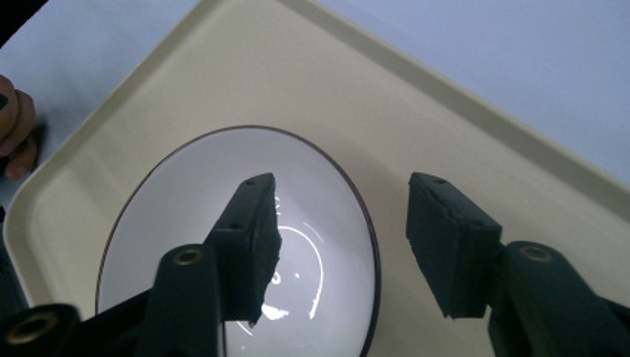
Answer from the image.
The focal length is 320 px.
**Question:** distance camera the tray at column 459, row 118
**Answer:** Seen from the camera, the tray at column 459, row 118 lies at a depth of 169 millimeters.

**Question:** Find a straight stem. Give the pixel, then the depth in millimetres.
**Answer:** I don't see any straight stem in this image.

